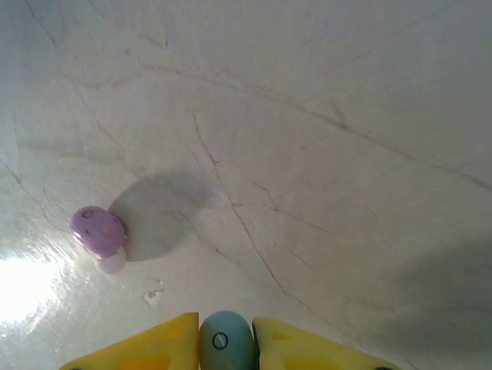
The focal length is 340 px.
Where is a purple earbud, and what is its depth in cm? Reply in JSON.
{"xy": [98, 232], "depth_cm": 12.2}
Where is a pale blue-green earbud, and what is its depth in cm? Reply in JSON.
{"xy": [227, 353], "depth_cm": 8.0}
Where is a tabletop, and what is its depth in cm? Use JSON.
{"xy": [340, 99], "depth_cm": 8.6}
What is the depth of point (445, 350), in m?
0.085
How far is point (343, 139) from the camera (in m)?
0.087
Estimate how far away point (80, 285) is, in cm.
15.3
